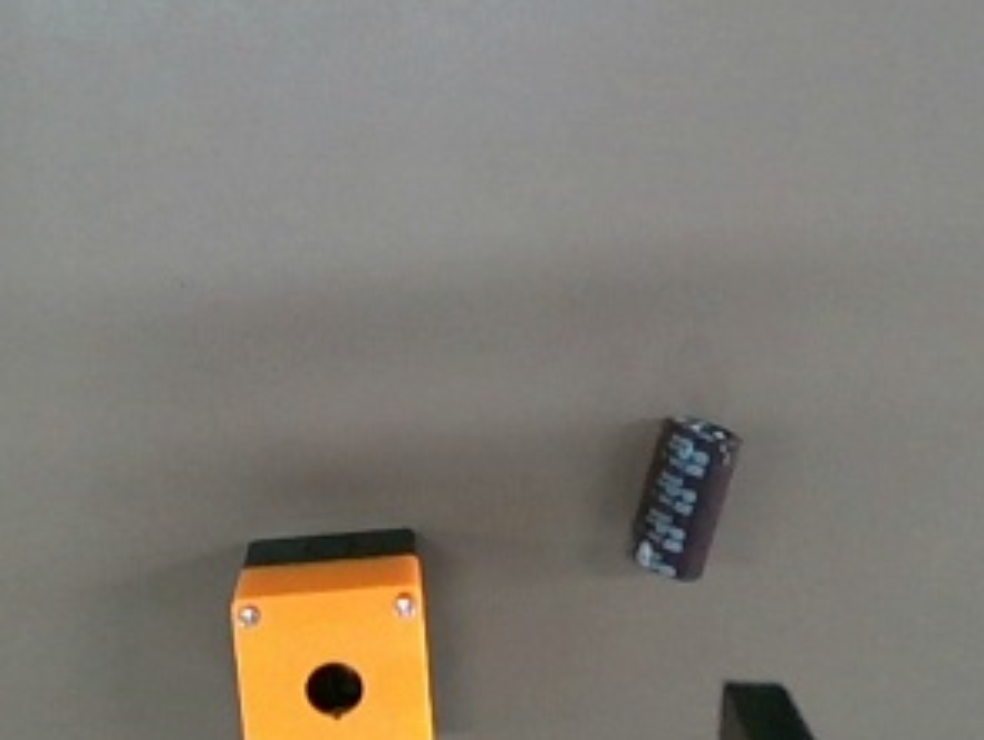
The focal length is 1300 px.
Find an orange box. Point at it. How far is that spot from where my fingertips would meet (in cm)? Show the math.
Where the fingertips would meet: pixel (351, 714), depth ≈ 16.4 cm
Orange box: pixel (336, 604), depth ≈ 48.5 cm
Forward = object depth - fingertip depth = 48.5 - 16.4 = 32.1 cm
Right of the fingertips ≈ -2.7 cm
Down from the fingertips ≈ 7.6 cm
Total distance = √(forward² + right² + down²) = √(32.1² + (-2.7)² + 7.6²) = 33.1 cm
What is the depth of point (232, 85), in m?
0.517
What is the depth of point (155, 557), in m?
0.542
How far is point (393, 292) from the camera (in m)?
0.532
